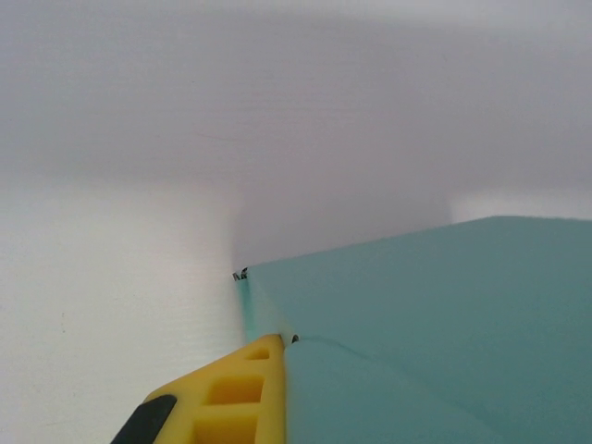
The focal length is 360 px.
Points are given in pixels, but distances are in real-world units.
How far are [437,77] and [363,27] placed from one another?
0.213ft

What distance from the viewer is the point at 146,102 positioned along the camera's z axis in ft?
0.663

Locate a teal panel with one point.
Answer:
[435,325]

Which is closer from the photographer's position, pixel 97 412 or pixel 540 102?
pixel 97 412

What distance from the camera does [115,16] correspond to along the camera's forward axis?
0.200 metres

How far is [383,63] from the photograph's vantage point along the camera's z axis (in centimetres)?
24.7

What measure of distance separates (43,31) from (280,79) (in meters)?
0.130

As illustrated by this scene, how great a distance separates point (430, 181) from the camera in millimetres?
251

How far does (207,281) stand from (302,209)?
0.071 m

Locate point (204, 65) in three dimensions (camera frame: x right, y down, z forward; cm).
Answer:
(-5.2, -9.2, 21.3)

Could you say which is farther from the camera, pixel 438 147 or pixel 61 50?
pixel 438 147

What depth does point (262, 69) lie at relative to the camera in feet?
0.729

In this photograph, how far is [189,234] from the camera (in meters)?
0.204

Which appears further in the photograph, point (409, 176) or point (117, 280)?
point (409, 176)

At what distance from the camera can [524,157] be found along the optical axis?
276 mm

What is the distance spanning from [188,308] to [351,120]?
154mm

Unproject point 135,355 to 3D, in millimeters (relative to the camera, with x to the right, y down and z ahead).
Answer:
(-84, 71, 192)

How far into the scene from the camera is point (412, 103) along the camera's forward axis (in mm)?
251
